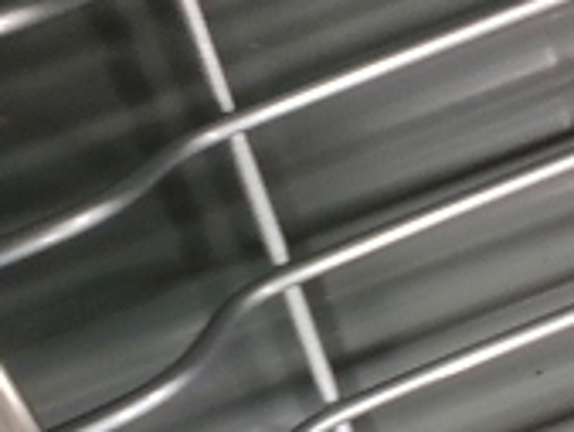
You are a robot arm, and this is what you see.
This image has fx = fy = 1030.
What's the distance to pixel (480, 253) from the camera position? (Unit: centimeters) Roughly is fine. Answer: 22cm
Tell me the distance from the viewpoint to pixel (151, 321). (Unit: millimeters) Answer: 212mm
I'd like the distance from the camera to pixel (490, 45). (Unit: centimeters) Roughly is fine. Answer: 21cm
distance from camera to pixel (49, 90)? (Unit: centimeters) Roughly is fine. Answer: 20cm
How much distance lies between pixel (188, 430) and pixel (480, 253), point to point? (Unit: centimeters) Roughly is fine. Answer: 7cm
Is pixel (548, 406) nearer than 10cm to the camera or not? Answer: no
